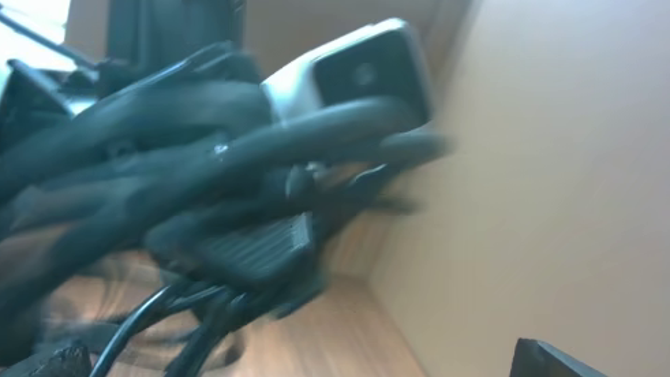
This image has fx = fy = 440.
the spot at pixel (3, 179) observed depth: 15.7 centimeters
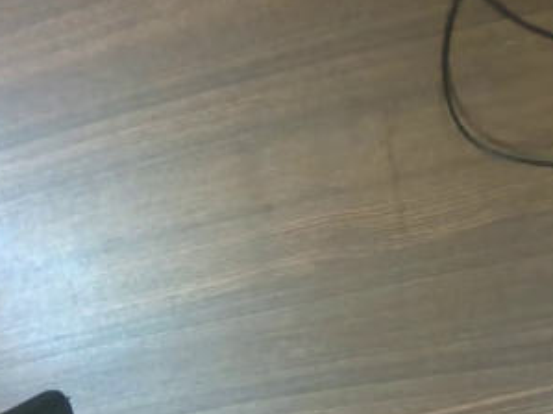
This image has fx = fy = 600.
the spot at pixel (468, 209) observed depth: 42.2 centimeters
